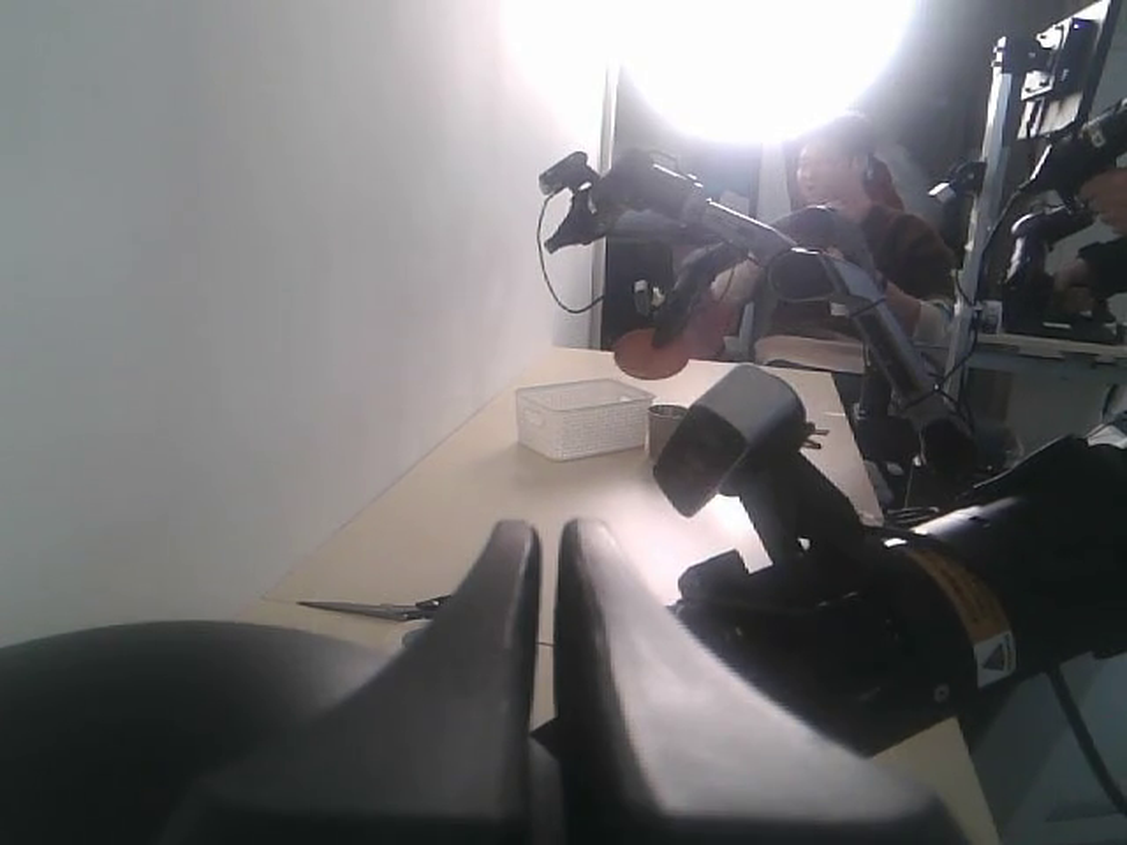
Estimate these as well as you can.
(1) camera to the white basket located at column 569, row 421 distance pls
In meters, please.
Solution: Roughly 1.199 meters
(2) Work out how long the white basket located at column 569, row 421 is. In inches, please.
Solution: Roughly 7.3 inches
